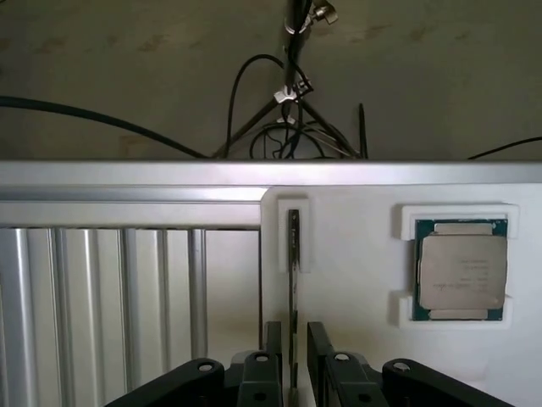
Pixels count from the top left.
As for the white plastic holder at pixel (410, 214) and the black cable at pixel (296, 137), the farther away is the black cable.
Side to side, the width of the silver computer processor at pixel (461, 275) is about 1.7 inches.
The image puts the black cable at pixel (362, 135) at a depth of 38.5 inches.
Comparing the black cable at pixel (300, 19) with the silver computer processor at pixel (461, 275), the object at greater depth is the black cable.
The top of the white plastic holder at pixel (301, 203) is 1.1 inches above the table.
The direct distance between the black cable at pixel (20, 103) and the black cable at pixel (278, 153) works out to 28.8 inches.
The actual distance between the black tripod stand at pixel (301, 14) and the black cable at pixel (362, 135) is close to 28.1 inches.
